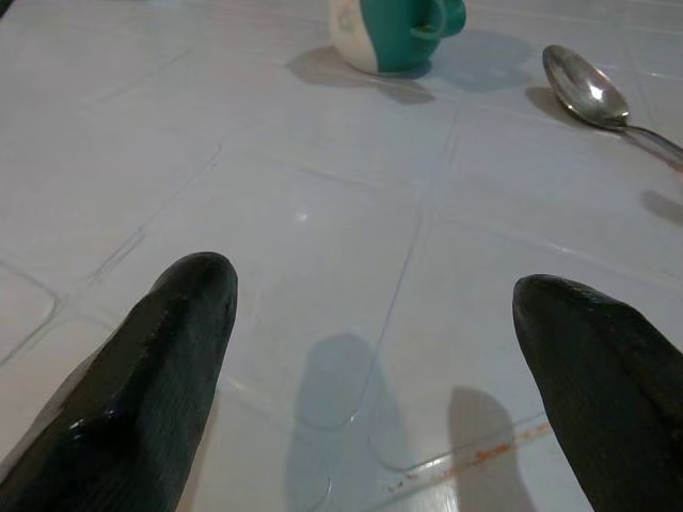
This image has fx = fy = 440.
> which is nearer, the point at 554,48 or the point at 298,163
the point at 298,163
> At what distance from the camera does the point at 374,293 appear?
about 15.4 centimeters
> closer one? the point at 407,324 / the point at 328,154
the point at 407,324
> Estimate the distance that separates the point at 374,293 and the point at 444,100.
about 16.2 centimeters
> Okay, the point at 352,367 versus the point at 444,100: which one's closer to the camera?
the point at 352,367
